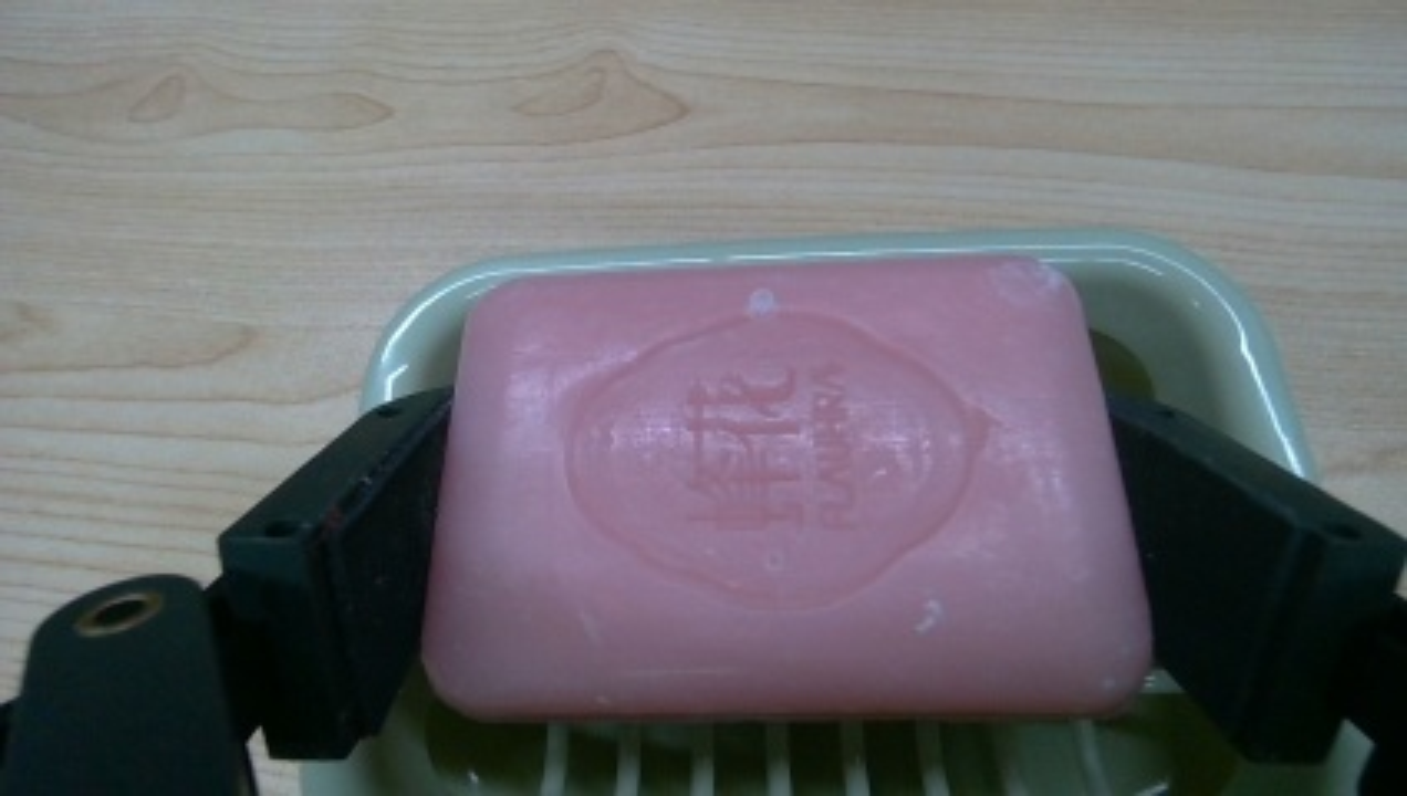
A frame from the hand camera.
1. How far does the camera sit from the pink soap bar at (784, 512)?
3 inches.
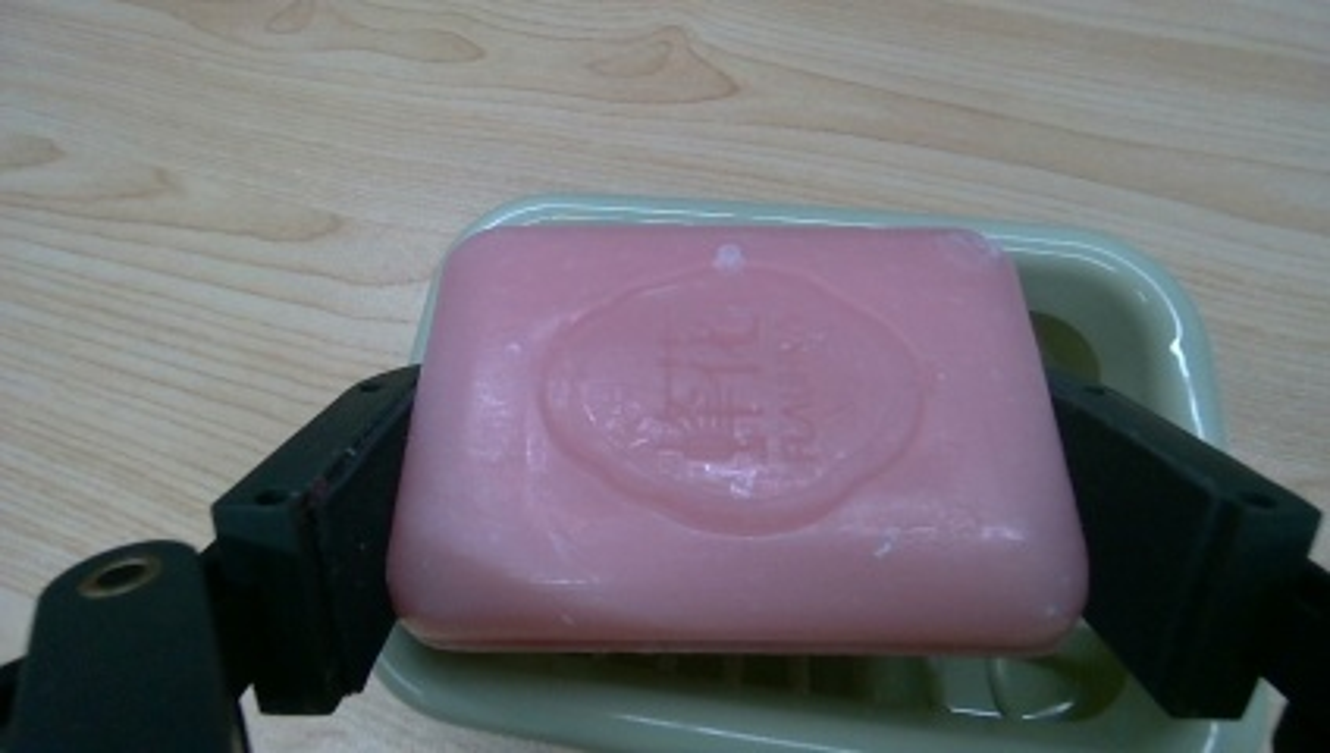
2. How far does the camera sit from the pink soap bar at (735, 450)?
3 inches.
